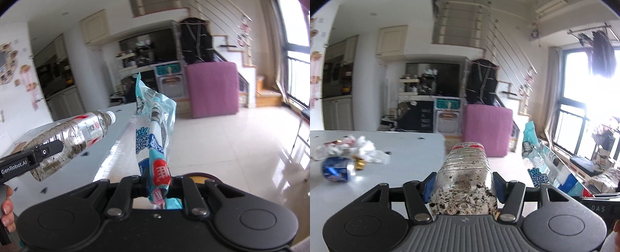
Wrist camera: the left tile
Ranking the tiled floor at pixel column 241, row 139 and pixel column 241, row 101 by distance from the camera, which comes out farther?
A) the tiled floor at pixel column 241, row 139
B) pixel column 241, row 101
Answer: B)
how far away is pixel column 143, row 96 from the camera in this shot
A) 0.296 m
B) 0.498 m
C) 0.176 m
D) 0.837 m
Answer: C)
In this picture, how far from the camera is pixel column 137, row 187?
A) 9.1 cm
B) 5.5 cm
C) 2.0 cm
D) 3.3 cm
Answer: A)
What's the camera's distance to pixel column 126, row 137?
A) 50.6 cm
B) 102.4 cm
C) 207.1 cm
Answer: A)
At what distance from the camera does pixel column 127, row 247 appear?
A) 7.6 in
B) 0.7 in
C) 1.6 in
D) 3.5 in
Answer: C)
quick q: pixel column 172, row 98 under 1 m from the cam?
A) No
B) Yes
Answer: A)
